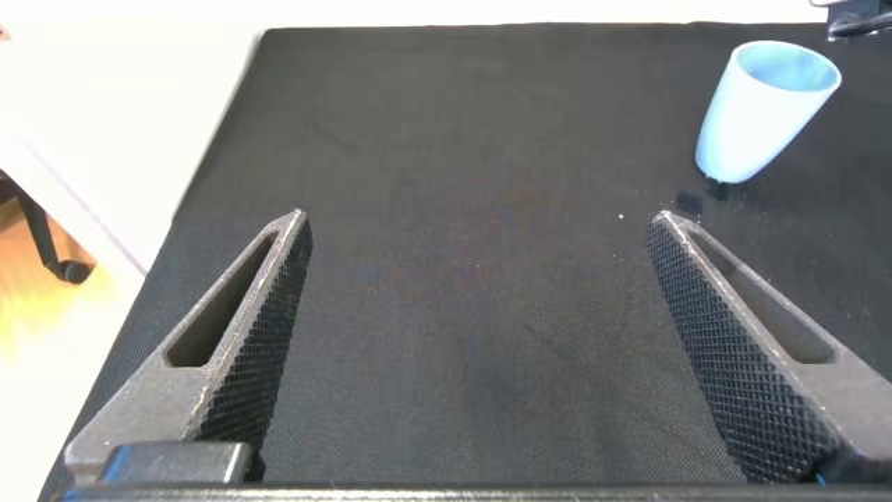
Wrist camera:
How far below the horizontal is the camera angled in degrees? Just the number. 51
